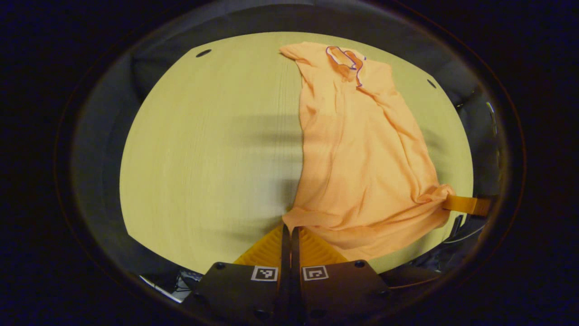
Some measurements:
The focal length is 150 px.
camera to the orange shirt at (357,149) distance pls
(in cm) ~19.4 cm
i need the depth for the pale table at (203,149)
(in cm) ~19.7 cm
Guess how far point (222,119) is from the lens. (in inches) ~8.2 in
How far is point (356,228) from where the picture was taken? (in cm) ~16.8 cm
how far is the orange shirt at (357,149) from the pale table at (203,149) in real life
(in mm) ~233 mm
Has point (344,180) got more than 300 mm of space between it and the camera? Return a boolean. false
